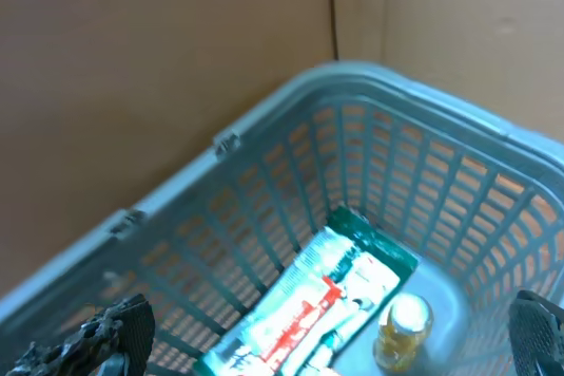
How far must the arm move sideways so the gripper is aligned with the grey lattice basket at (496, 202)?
Looks like 0.156 m to the right.
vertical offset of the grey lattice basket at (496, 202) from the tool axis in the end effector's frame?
It's 0.079 m down.
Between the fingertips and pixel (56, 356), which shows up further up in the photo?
In the photo, the fingertips appear further up.
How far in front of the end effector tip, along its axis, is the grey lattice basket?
Around 0.214 m forward.
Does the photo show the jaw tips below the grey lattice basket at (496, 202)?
Yes.
